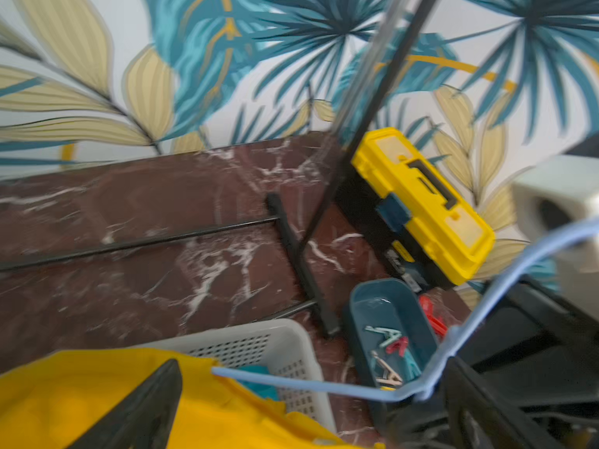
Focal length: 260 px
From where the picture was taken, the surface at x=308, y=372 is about 34.6cm away.
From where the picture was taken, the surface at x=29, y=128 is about 42.4cm away.
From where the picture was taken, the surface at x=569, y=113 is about 44.4cm away.
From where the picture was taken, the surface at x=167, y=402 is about 8.9cm away.
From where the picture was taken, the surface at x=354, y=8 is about 58.4cm away.
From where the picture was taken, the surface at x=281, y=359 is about 39.0cm away.
